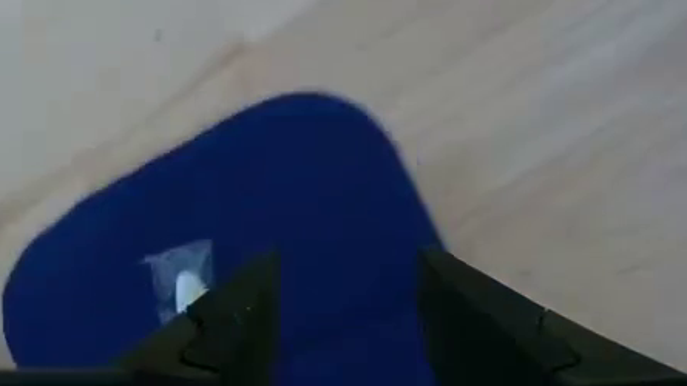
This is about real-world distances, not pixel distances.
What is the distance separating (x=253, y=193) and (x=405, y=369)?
0.290 feet

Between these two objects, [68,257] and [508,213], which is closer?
[508,213]

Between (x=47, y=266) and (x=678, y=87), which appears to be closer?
(x=678, y=87)

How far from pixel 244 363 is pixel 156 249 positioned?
0.497 ft

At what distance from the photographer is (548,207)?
0.179 meters

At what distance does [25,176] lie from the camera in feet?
0.705

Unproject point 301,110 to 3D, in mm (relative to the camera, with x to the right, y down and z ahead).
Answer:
(-16, -31, 188)

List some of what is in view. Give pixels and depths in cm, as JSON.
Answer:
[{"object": "mat", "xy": [261, 216], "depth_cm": 19.6}]

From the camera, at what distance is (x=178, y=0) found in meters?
0.192

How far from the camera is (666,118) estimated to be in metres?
0.170

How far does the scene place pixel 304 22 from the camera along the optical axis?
0.185 metres

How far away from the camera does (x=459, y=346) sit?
0.085 meters

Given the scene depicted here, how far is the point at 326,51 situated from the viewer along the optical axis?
18.5 cm

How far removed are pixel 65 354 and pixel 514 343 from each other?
0.221 metres

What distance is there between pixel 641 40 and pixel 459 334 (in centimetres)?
13.4

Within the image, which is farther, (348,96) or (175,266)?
(175,266)

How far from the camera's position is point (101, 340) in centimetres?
21.6

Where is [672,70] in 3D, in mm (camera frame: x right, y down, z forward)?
(104, -39, 167)
